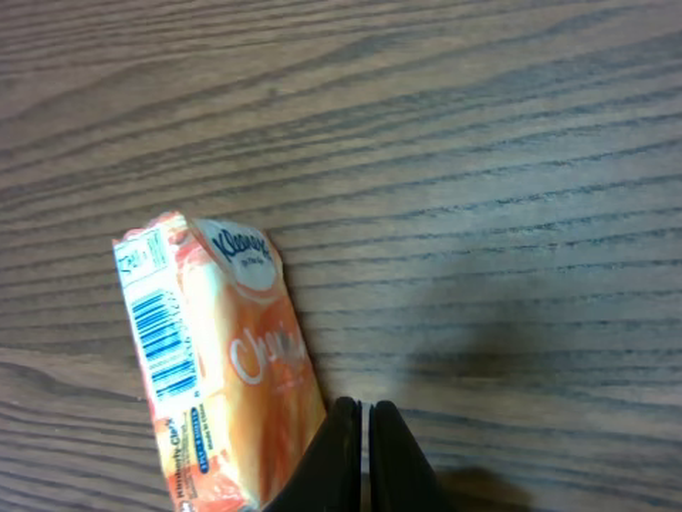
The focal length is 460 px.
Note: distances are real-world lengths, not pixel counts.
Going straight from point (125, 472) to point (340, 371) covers nine centimetres.
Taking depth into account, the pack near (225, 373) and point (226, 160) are nine centimetres apart.
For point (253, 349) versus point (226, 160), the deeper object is point (226, 160).
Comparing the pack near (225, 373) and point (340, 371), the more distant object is point (340, 371).
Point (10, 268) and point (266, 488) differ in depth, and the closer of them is point (266, 488).
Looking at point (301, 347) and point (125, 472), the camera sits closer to point (301, 347).
